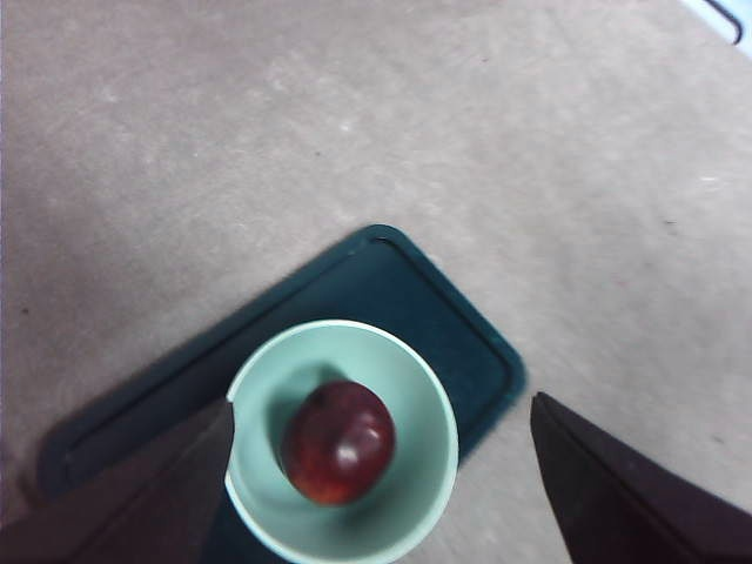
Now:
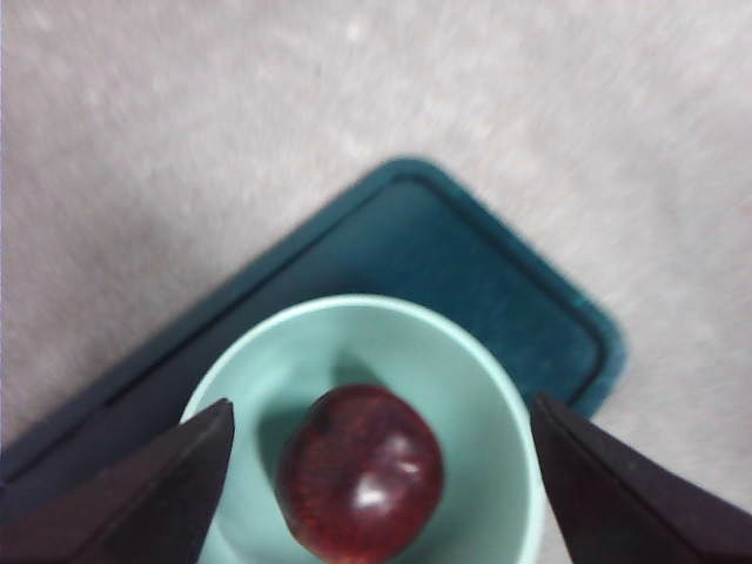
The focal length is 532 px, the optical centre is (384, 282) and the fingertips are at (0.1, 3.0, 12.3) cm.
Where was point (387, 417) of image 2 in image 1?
[361, 400]
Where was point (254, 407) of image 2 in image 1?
[265, 395]
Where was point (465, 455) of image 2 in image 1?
[410, 436]
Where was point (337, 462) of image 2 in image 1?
[328, 424]
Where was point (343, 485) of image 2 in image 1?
[332, 440]
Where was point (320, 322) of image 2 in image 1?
[314, 338]
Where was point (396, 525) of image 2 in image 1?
[364, 469]
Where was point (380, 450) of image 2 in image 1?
[356, 419]
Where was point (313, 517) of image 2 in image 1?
[308, 463]
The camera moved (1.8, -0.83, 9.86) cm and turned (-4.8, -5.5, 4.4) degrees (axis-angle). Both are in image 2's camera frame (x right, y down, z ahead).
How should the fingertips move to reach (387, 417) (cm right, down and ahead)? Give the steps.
Match in image 1: (361, 400)
Lens distortion: small
Corrected for the turn = (361, 400) rotated by (4.8, 5.5, -4.4) degrees = (419, 354)
Parallax in y = 354 - 417 = -63 px
Pixels from centre = 354 - 282 = 72 px
Depth = (focal length · move down - pixels from centre · move ahead) / parallax = (532 · (-0.83) - 72 · 9.86) / (-63) = (-441.56 - 709.92) / (-63) = -1151.48 / (-63) = 18.3 cm
Right of the camera = (x - centre x) · depth / focal length = (387 - 384) · 18.3 / 532 = 0.1 cm
Down from the camera = (y - centre y) · depth / focal length = (417 - 282) · 18.3 / 532 = 4.6 cm
Offset = (right, down, depth) - fingertips = (0.1, 4.6, 18.3) - (0.1, 3.0, 12.3) = (0.0, 1.6, 6.0) cm
If I closed now, would that point be between the fingertips? no
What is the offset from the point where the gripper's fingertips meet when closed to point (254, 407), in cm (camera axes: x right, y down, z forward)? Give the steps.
Match in image 1: (265, 395)
Lens distortion: small
Corrected for the turn = (265, 395) rotated by (4.8, 5.5, -4.4) degrees = (326, 354)
Parallax in x = 326 - 254 = 72 px
Pixels from centre = 326 - 384 = -58 px
Depth = (focal length · move right - pixels from centre · move ahead) / parallax = (532 · 1.8 - (-58) · 9.86) / 72 = (957.6 - (-571.88)) / 72 = 1529.48 / 72 = 21.2 cm
Right of the camera = (x - centre x) · depth / focal length = (254 - 384) · 21.2 / 532 = -5.2 cm
Down from the camera = (y - centre y) · depth / focal length = (407 - 282) · 21.2 / 532 = 5.0 cm
Offset = (right, down, depth) - fingertips = (-5.2, 5.0, 21.2) - (0.1, 3.0, 12.3) = (-5.3, 2.0, 8.9) cm
If I closed now, would that point be between the fingertips? no
